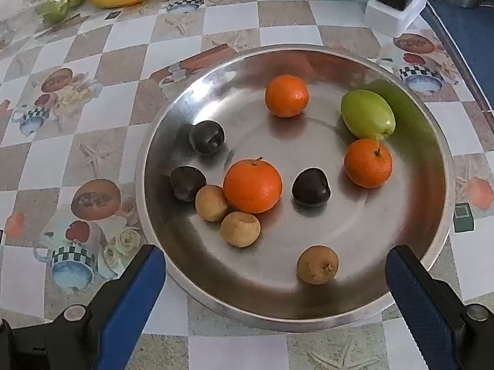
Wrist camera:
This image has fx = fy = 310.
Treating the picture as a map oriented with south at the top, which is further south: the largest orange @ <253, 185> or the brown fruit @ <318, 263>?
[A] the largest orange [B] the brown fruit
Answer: [A]
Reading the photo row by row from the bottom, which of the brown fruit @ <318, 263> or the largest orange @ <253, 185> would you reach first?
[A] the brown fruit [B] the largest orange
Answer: [A]
